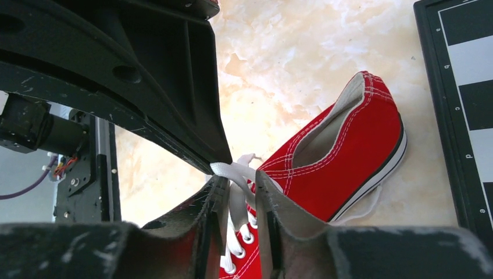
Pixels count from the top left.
From the camera's view, to reach the shoe at (x=334, y=162), which way must the white shoelace at (x=236, y=171) travel horizontally?
right

Would moving the gripper ahead by 8.2 mm leave its fingertips short of the shoe at (x=334, y=162)? Yes or no?
yes

